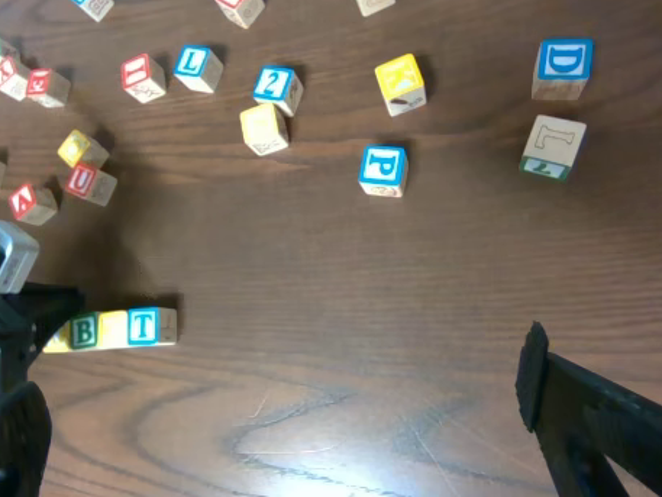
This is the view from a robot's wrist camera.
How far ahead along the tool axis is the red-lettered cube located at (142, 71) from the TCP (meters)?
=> 0.396
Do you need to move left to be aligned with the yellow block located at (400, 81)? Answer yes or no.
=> no
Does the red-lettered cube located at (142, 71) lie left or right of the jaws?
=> left
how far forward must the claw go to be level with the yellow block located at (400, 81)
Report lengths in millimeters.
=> 296
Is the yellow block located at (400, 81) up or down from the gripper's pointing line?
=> up
